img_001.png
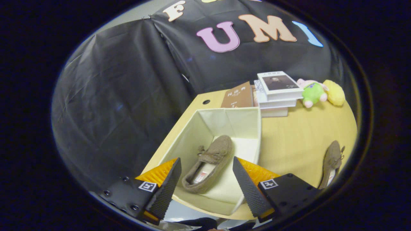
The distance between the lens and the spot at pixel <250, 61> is 62.6 cm.
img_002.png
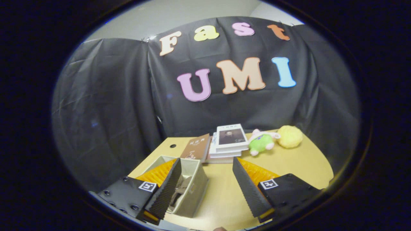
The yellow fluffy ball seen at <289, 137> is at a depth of 45.9 cm.
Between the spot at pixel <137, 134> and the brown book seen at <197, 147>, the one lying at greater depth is the spot at pixel <137, 134>.
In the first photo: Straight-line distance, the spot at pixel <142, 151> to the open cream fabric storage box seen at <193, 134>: 53.5 cm.
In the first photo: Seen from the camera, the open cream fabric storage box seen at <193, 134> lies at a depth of 31.5 cm.
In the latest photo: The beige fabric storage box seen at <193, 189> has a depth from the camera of 25.1 cm.
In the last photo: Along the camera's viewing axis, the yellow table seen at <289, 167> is 34.1 cm out.
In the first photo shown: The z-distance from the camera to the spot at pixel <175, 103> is 81.9 cm.
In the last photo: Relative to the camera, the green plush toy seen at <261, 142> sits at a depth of 48.6 cm.
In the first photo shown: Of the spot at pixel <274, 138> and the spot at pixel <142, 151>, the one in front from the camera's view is the spot at pixel <274, 138>.
